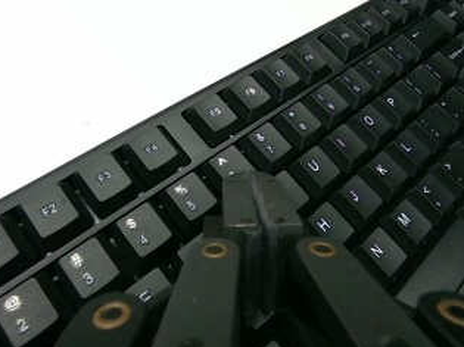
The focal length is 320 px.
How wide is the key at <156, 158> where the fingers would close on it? Probably around 0.017 metres.
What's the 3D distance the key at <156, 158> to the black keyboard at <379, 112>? Close to 0.100 metres.
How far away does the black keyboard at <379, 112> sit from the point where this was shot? It's about 0.141 metres away.
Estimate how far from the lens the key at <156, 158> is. 0.111 metres.
